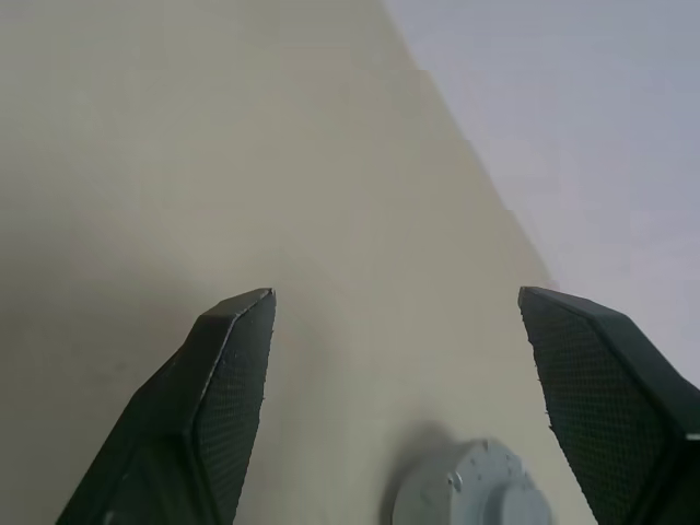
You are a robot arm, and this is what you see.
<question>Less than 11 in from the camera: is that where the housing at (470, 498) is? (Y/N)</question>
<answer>Y.</answer>
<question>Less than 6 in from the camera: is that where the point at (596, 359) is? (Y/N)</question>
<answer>Y.</answer>
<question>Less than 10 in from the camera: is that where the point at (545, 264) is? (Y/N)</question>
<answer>N.</answer>
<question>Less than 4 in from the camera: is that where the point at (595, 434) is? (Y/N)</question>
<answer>Y.</answer>
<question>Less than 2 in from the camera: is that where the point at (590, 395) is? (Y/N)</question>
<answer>N.</answer>
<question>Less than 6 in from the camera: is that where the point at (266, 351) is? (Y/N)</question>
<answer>Y.</answer>
